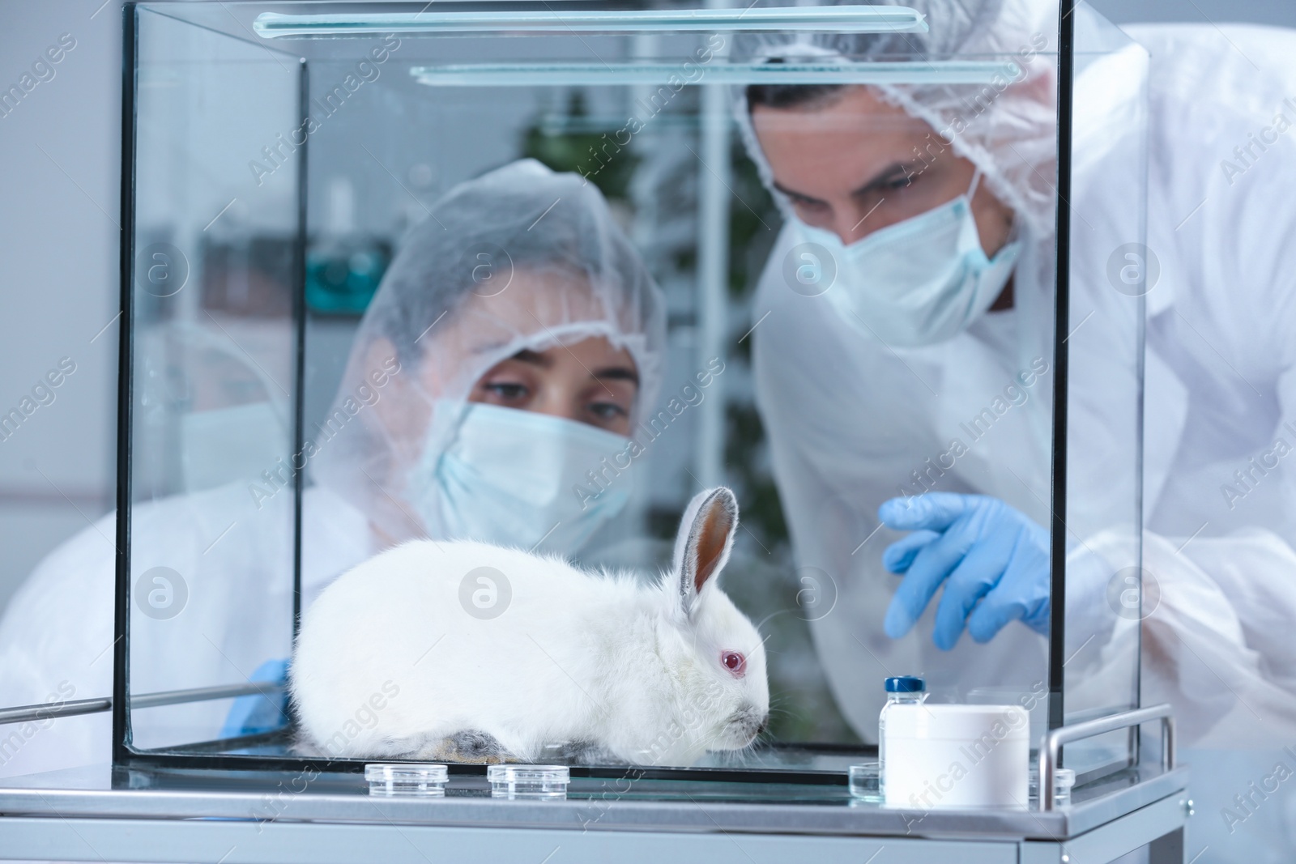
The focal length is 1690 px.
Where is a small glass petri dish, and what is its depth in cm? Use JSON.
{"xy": [406, 779], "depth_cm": 79.2}
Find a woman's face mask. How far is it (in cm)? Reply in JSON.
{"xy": [533, 449], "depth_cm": 111.1}
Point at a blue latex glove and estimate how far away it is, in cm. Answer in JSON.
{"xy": [965, 566], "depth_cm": 105.3}
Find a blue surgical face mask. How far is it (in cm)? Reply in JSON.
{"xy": [918, 274], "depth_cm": 122.3}
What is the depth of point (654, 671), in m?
0.810
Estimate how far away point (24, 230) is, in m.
1.669
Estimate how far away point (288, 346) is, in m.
1.141
